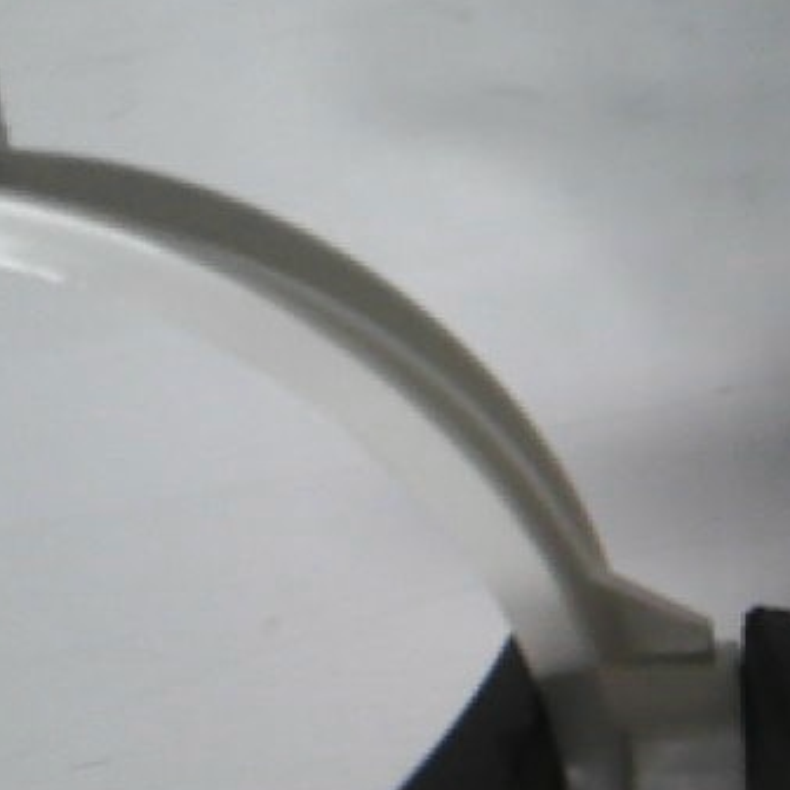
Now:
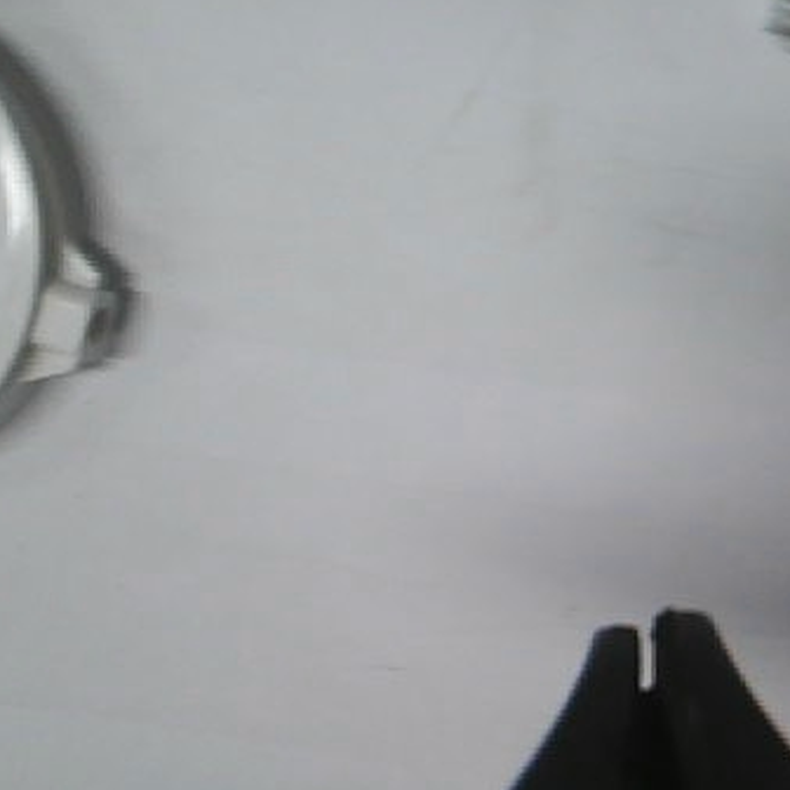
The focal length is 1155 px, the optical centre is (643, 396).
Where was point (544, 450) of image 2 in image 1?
[97, 434]
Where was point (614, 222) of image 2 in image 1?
[32, 83]
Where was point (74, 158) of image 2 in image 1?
out of view
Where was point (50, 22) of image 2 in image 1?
out of view
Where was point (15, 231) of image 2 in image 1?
out of view
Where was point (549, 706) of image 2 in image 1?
[261, 757]
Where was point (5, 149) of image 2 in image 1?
out of view
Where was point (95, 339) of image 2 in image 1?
out of view
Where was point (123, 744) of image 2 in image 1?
out of view
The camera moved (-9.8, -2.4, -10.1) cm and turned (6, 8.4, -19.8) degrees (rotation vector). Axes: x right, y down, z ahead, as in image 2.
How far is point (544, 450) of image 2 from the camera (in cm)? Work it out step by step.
Same point in image 1: (97, 434)
Lens distortion: small
Without the rotation = (97, 434) rotated by (-6, -8.4, 19.8) degrees = (-124, 327)
Parallax in x = -124 − 544 = -668 px
Pixels from centre = -124 − 643 = -767 px
Depth = (focal length × move right − pixels from centre × move ahead) ÷ parallax = (1155 × (-9.8) − (-767) × (-10.1)) ÷ (-668) = (-11319 − 7746.7) ÷ (-668) = -19065.7 ÷ (-668) = 28.5 cm
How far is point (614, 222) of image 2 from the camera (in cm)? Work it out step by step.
Same point in image 1: (32, 83)
Lens distortion: small
Without the rotation = (32, 83) rotated by (-6, -8.4, 19.8) degrees = (-41, -39)
Parallax in x = -41 − 614 = -655 px
Pixels from centre = -41 − 643 = -684 px
Depth = (focal length × move right − pixels from centre × move ahead) ÷ parallax = (1155 × (-9.8) − (-684) × (-10.1)) ÷ (-655) = (-11319 − 6908.4) ÷ (-655) = -18227.4 ÷ (-655) = 27.8 cm
